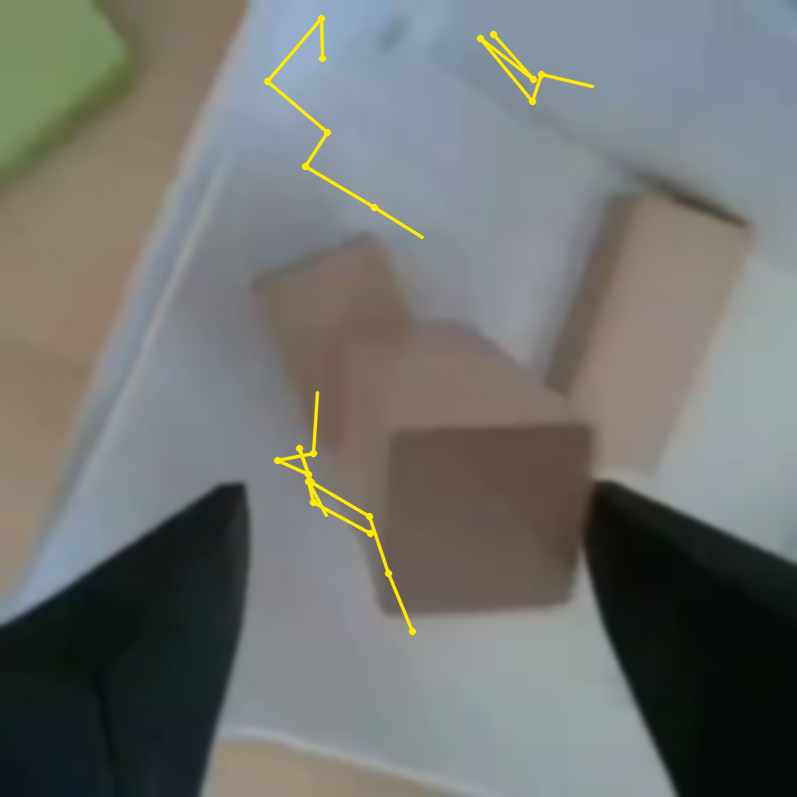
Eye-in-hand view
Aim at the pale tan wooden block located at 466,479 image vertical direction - Up
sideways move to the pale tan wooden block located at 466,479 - 0.004 meters right
